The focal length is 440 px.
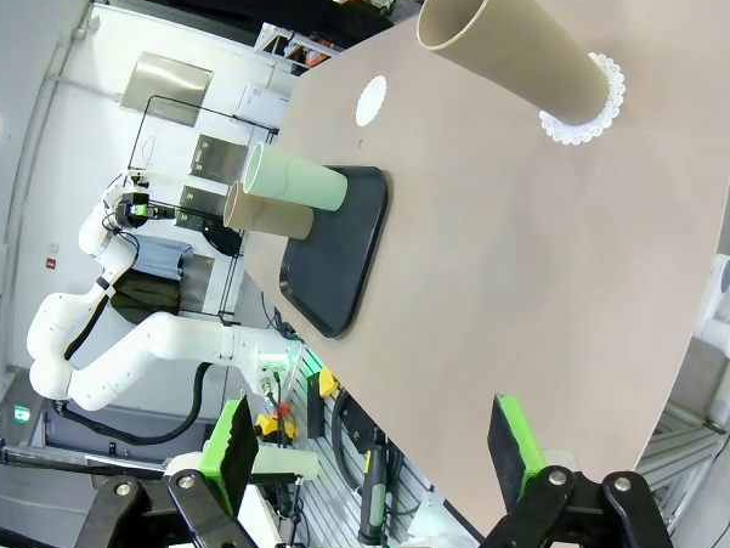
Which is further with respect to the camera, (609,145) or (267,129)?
(267,129)

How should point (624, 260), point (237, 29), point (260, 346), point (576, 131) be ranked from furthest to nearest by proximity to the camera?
point (237, 29) → point (260, 346) → point (576, 131) → point (624, 260)

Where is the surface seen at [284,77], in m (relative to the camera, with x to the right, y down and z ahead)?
(-0.841, -2.078, 4.273)

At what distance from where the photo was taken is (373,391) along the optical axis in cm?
54.2

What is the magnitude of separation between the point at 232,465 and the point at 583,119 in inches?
14.57

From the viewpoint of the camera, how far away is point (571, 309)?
0.33 meters

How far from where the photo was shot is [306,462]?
0.91 metres

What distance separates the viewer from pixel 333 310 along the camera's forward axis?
2.217ft

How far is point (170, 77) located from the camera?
3.75m

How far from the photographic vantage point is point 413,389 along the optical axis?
47.6cm

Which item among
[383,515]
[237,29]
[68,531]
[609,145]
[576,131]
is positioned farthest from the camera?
[237,29]

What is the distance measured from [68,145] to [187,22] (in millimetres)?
1699

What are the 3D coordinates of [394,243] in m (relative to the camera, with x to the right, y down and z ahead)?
(0.038, -0.040, 0.573)

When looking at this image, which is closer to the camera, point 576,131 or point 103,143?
point 576,131

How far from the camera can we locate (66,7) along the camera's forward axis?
8.721 ft

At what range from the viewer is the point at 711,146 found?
0.773 ft

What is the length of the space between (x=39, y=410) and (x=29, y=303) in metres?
1.11

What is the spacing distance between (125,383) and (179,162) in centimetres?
358.7

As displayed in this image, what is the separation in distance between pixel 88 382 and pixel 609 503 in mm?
1126

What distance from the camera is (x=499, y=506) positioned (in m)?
0.34

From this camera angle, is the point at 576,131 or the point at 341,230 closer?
the point at 576,131

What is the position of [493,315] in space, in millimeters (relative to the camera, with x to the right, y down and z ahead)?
(121, 38, 400)

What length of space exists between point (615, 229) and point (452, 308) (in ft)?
0.64
